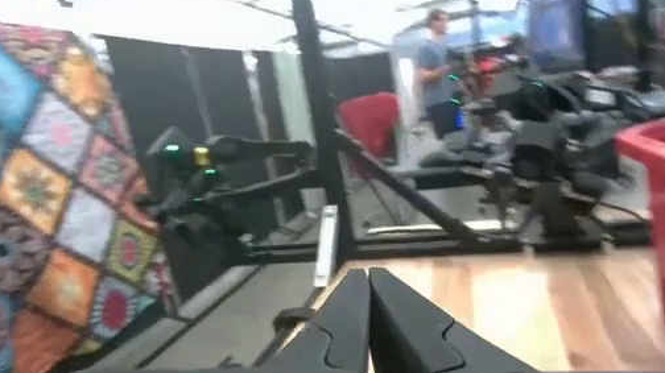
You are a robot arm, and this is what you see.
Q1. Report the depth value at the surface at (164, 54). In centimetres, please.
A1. Measured from the camera, the surface at (164, 54) is 292 centimetres away.

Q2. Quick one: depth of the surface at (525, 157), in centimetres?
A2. The camera sees the surface at (525, 157) at a depth of 58 centimetres.

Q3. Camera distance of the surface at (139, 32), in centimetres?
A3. Seen from the camera, the surface at (139, 32) lies at a depth of 283 centimetres.

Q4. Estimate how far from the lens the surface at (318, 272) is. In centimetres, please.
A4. Along the camera's viewing axis, the surface at (318, 272) is 72 centimetres out.

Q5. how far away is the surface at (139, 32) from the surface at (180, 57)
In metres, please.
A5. Measured in 3D, the distance from the surface at (180, 57) to the surface at (139, 32) is 0.31 metres.

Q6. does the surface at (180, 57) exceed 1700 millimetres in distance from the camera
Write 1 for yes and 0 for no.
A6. 1

